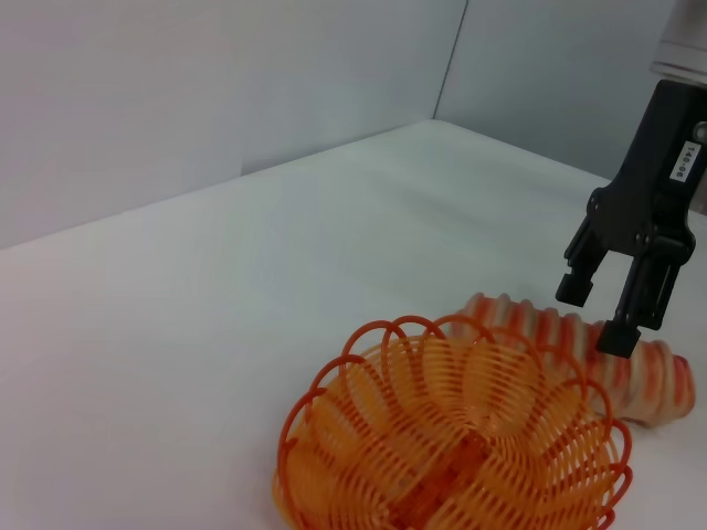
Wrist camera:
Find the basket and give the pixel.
<333, 389>
